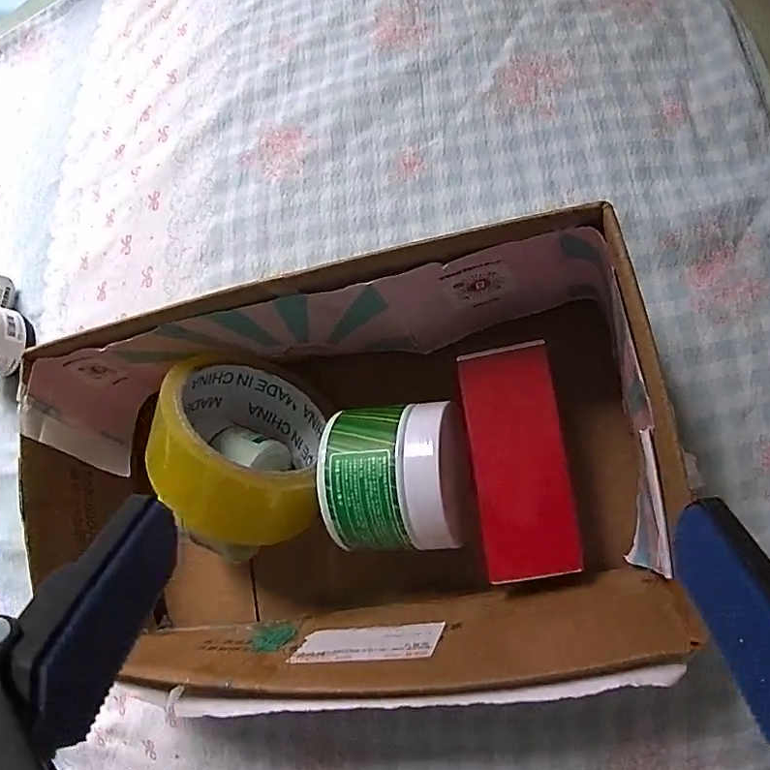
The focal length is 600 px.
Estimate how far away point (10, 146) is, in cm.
50.2
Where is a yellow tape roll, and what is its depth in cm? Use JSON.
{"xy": [217, 488], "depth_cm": 24.6}
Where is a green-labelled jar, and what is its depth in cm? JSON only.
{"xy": [386, 488], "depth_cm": 25.2}
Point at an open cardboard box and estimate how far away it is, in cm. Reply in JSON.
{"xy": [517, 653], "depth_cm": 20.4}
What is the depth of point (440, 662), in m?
0.211
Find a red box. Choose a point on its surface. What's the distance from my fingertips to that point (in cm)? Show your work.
Where the fingertips would meet: at (424, 496), depth ≈ 12.9 cm
Red box: at (517, 464), depth ≈ 26.4 cm
Ahead = object depth - fingertip depth = 26.4 - 12.9 = 13.5 cm
Right of the fingertips ≈ 4.3 cm
Down from the fingertips ≈ 2.3 cm
Straight-line distance = sqrt(ahead^2 + right^2 + down^2) = sqrt(13.5^2 + 4.3^2 + 2.3^2) = 14.4 cm
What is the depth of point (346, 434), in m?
0.267
